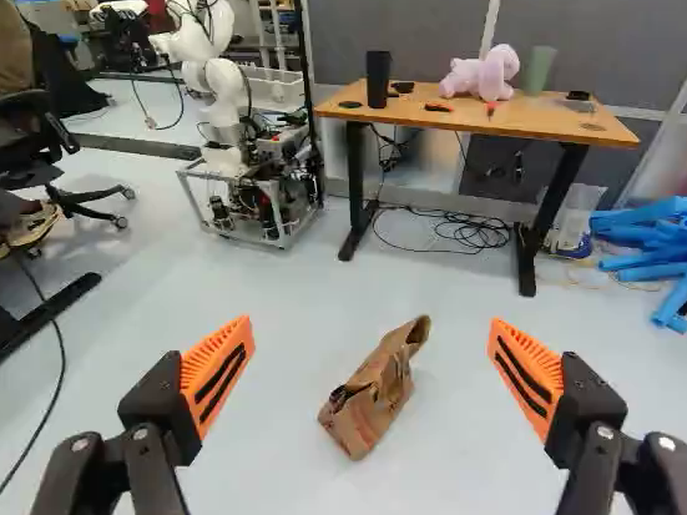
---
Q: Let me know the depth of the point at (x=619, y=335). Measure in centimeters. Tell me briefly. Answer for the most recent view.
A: Approximately 104.1 cm.
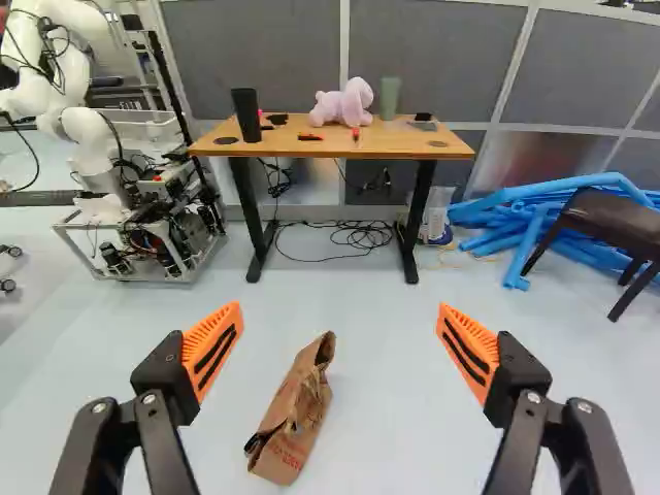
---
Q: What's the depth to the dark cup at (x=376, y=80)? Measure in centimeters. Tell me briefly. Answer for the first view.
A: That's 96.4 cm.
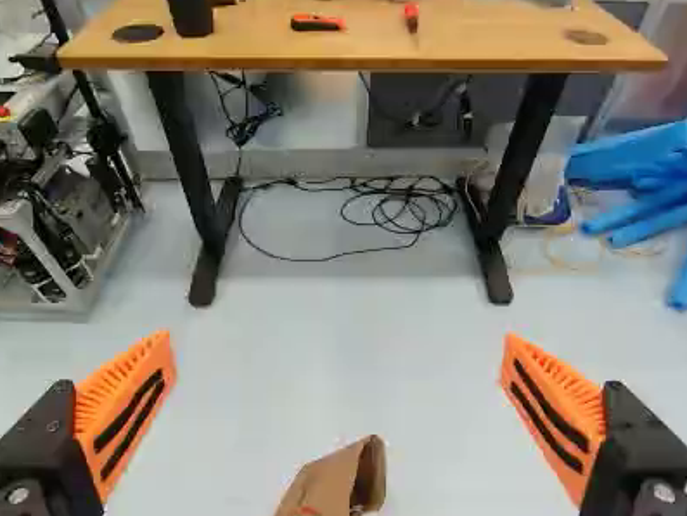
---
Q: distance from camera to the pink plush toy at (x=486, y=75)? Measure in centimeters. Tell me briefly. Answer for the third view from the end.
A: 107.3 cm from the camera.
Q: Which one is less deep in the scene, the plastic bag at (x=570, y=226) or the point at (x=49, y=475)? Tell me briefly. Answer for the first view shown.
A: The closer one is the point at (x=49, y=475).
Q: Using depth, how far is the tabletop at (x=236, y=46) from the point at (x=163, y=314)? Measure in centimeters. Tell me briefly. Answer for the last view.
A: Close to 75.9 cm.
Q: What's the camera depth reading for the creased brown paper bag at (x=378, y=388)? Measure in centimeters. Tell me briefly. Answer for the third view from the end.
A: Its depth is about 73.8 cm.
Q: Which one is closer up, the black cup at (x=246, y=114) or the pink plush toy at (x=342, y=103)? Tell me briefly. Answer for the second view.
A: It's the black cup.
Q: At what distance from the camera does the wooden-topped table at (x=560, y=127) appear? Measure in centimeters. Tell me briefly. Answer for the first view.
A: The depth is 88.2 cm.
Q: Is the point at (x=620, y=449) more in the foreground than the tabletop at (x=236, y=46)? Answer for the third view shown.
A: yes
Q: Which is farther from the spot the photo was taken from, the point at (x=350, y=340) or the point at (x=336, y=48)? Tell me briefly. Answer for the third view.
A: Probably the point at (x=350, y=340).
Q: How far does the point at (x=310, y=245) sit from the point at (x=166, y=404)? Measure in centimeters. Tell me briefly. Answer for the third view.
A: Somewhere around 61.3 cm.
